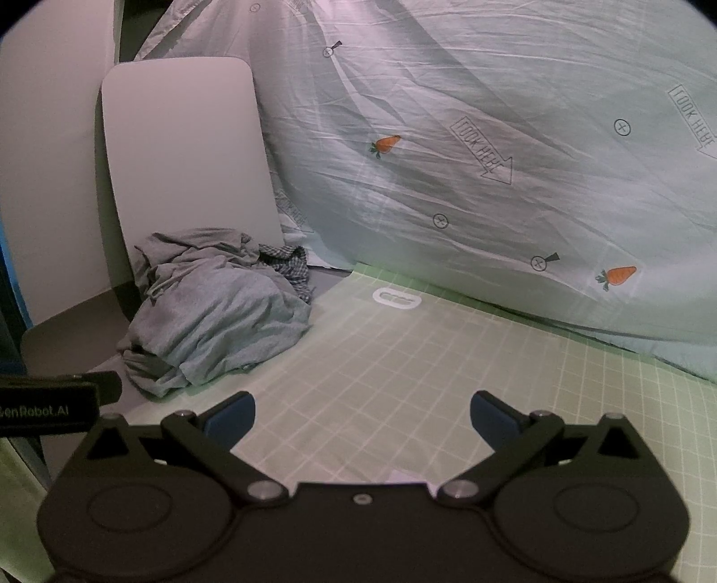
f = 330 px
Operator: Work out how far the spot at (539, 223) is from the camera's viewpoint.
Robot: I'd estimate 46.7 cm.
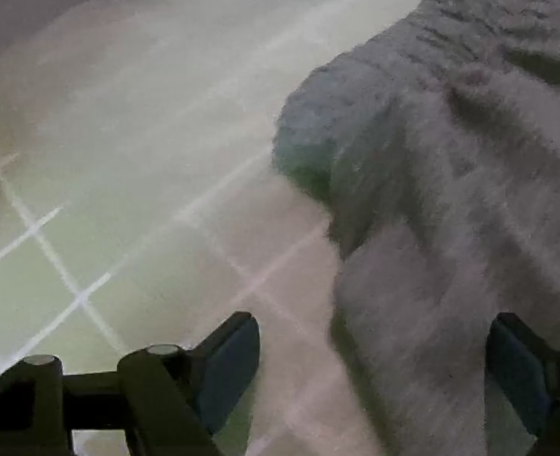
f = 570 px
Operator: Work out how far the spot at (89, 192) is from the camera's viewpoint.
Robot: I'd estimate 20.1 cm.
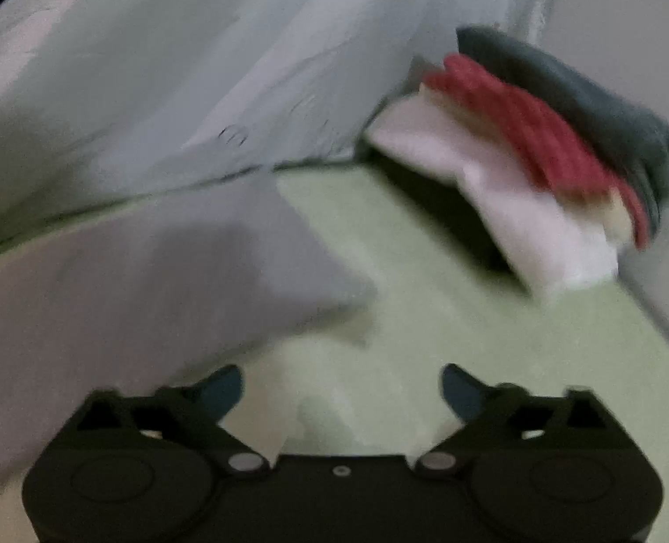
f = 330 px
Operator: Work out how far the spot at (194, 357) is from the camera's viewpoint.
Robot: I'd estimate 20.4 cm.
